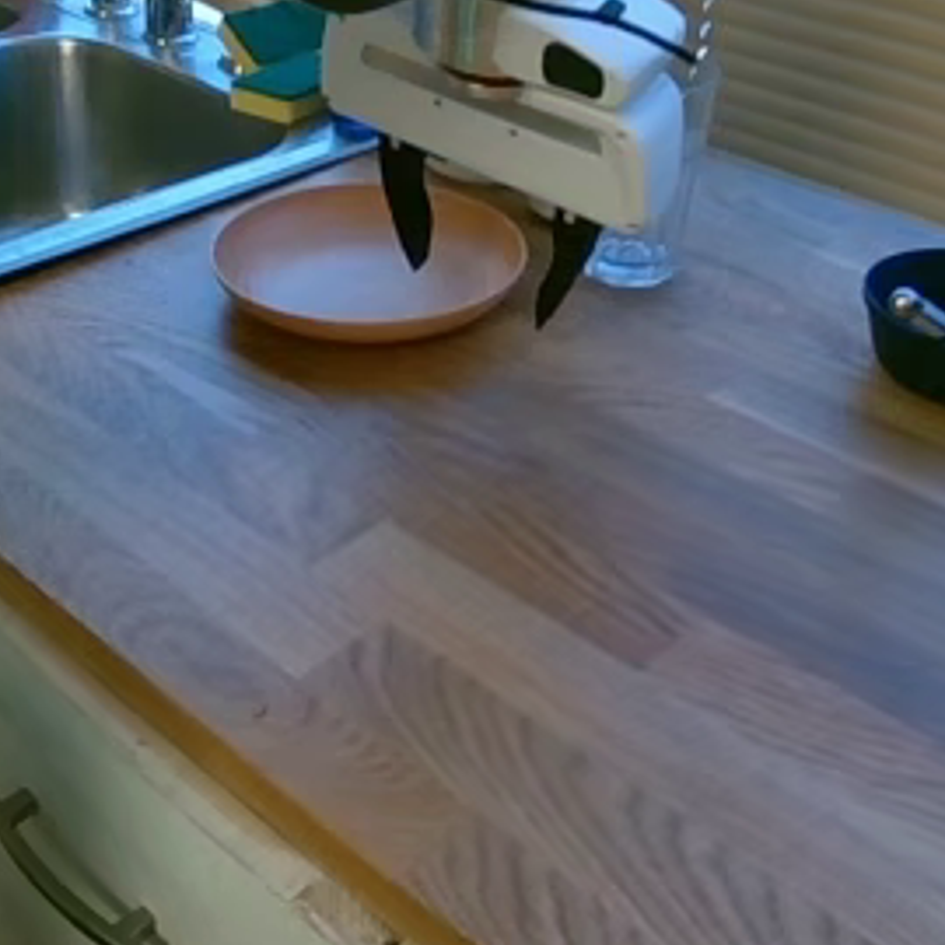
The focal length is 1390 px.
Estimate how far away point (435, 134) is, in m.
0.716
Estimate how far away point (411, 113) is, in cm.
71.7
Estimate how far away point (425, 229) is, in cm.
79.2
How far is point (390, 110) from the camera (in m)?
0.725
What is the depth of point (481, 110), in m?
0.688
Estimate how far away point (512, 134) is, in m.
0.685
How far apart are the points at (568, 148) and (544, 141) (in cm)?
1.4
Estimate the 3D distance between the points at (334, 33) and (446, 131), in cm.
7.7
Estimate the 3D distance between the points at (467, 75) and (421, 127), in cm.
6.3
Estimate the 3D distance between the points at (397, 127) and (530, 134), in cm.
8.4
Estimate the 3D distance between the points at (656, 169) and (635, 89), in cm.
4.8
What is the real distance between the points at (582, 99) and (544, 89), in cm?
1.9
